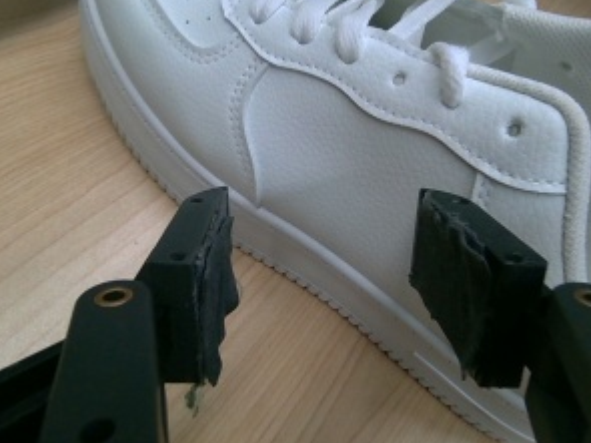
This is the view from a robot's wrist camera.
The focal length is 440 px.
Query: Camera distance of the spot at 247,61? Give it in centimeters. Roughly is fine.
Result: 13 cm from the camera.
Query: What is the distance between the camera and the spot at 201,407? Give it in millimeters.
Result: It's roughly 145 mm from the lens.
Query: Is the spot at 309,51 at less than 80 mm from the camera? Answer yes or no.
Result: no
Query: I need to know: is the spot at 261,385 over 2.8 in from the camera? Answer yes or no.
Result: yes
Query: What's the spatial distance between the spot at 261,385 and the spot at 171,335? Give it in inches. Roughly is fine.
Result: Best guess: 3 in.
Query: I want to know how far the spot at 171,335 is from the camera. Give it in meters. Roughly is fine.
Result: Close to 0.07 m.
